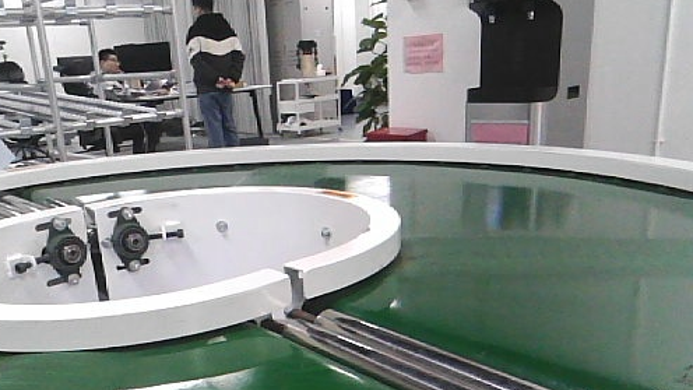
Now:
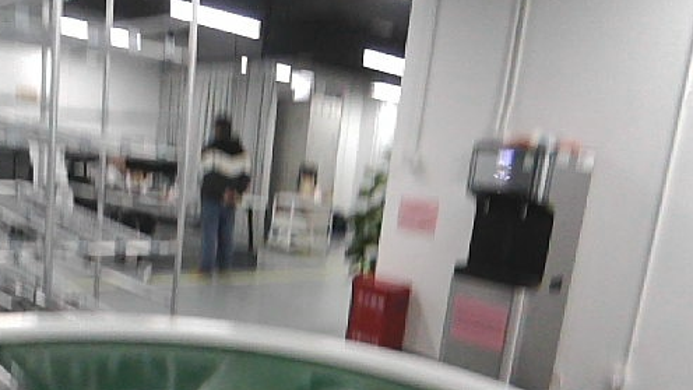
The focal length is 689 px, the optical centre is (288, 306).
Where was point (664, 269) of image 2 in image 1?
[683, 50]
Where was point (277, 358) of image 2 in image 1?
[296, 165]
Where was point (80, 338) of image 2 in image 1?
[103, 177]
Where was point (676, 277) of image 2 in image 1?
out of view
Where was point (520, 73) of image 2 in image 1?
out of view
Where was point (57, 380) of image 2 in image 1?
hidden
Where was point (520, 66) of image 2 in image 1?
out of view
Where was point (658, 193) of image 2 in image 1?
out of view
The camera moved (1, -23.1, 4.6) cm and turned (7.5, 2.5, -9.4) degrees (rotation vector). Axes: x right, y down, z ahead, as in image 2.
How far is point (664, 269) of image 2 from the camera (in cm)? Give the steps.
In image 1: (683, 50)
Lens distortion: small
With the camera's turn undone = (683, 50) rotated by (-7.5, -2.5, 9.4) degrees = (659, 214)
Parallax in y = 214 - 269 = -55 px
Pixels from centre = 214 - 306 = -92 px
Depth = (focal length * move down - pixels from centre * move ahead) / parallax = (689 * (-23.1) - (-92) * 4.6) / (-55) = (-15915.9 - (-423.2)) / (-55) = -15492.7 / (-55) = 281.7 cm
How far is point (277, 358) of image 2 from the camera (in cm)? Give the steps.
In image 1: (296, 165)
Lens distortion: small
With the camera's turn undone = (296, 165) rotated by (-7.5, -2.5, 9.4) degrees = (281, 257)
Parallax in y = 257 - 358 = -101 px
Pixels from centre = 257 - 306 = -49 px
Depth = (focal length * move down - pixels from centre * move ahead) / parallax = (689 * (-23.1) - (-49) * 4.6) / (-101) = (-15915.9 - (-225.4)) / (-101) = -15690.5 / (-101) = 155.4 cm
